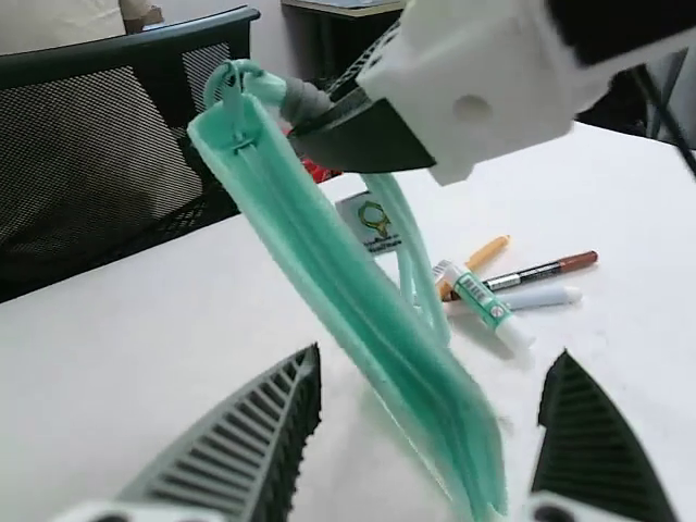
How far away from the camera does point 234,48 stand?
0.68m

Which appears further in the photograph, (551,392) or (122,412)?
(122,412)

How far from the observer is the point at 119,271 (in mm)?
507

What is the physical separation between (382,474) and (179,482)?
0.23 metres

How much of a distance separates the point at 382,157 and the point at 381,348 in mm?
58

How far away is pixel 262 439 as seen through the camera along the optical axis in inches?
3.75

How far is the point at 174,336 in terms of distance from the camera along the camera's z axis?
0.41m

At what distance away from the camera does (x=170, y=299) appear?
17.98 inches

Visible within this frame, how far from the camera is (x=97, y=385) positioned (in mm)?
383

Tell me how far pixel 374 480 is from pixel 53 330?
0.33 meters

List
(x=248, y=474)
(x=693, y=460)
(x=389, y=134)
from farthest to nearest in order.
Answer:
1. (x=693, y=460)
2. (x=389, y=134)
3. (x=248, y=474)

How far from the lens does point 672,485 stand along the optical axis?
10.62 inches

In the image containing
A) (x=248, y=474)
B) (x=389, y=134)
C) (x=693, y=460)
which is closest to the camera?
(x=248, y=474)

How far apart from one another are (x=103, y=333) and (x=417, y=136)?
0.39m

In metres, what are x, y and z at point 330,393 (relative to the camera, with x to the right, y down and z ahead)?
(-0.014, 0.091, 0.346)

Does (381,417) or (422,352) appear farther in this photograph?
(381,417)

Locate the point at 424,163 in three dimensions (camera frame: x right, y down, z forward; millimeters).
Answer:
(22, -29, 143)

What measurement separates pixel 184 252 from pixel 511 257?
1.090 feet

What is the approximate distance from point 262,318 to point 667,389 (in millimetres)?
299

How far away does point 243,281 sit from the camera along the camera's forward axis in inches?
18.19

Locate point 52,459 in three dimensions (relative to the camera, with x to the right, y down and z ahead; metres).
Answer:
(-0.201, 0.132, 0.332)

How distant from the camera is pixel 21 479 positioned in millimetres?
322
